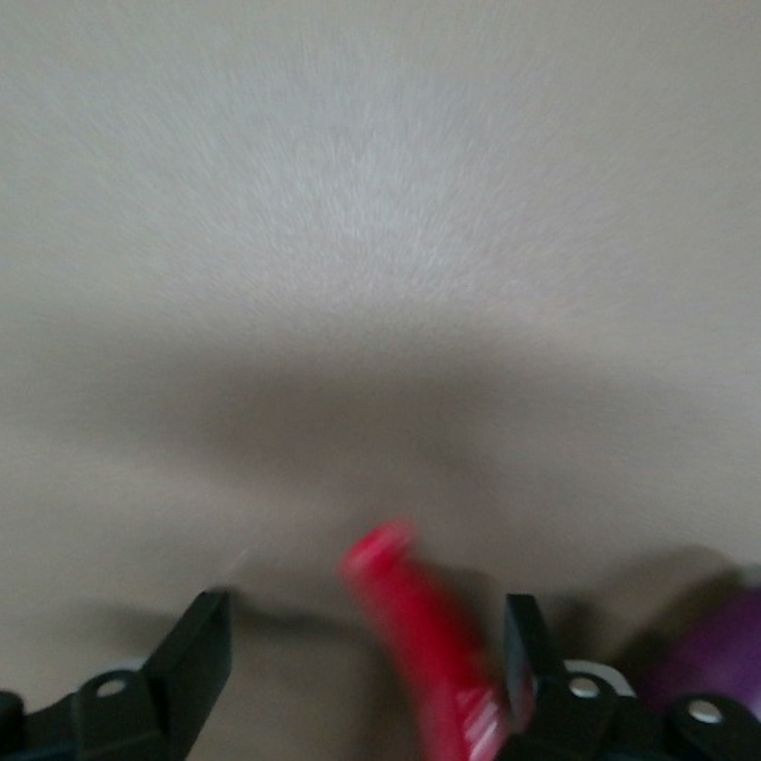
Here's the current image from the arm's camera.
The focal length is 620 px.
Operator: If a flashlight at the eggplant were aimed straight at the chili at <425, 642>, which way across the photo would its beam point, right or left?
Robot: left
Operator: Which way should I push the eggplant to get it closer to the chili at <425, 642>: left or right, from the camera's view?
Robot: left
